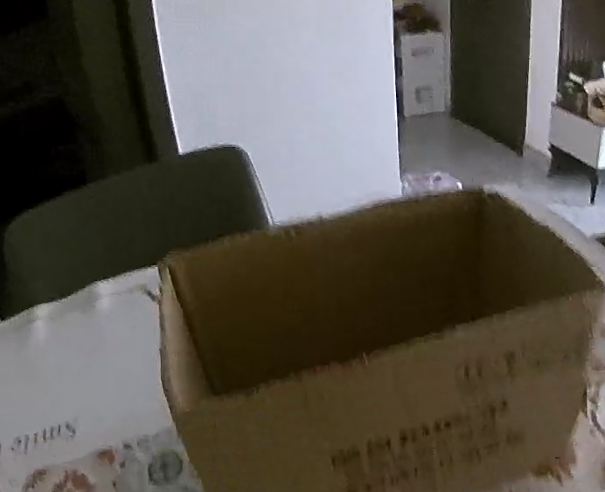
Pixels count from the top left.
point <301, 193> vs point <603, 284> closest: point <603, 284>
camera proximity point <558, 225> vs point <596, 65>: point <558, 225>
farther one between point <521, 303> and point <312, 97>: point <312, 97>
